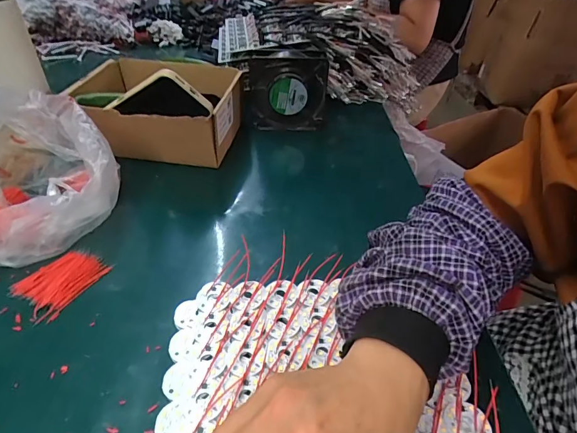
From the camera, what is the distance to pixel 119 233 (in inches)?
18.13

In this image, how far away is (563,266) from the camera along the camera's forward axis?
0.298 metres

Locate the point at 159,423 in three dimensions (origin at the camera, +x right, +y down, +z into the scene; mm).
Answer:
(-92, 148, 273)

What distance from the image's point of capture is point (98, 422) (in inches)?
10.98

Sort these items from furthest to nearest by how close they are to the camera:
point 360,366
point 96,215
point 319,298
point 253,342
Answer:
point 96,215 > point 319,298 > point 253,342 > point 360,366

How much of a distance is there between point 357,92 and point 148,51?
59.0 cm

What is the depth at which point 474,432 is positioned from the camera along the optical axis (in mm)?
263

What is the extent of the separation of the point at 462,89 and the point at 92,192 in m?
2.600

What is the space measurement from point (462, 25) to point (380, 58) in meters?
0.508

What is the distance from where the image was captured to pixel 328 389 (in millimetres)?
213

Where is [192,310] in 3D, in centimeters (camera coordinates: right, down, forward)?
(-8.7, 8.5, 34.3)

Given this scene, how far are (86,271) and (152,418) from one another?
176mm

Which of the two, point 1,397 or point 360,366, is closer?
point 360,366

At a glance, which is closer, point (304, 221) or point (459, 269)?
point (459, 269)

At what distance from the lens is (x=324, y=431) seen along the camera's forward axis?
0.186 m

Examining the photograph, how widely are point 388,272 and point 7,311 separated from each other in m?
0.341

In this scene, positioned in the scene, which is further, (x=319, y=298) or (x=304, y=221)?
(x=304, y=221)

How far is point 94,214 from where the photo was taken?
405 millimetres

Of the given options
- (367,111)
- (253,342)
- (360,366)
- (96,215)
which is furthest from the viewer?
(367,111)

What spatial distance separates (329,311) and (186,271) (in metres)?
0.156

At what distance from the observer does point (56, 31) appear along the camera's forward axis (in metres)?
0.927

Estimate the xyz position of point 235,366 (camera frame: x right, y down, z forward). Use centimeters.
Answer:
(-4.1, 11.8, 29.9)

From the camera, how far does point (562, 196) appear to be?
247 millimetres
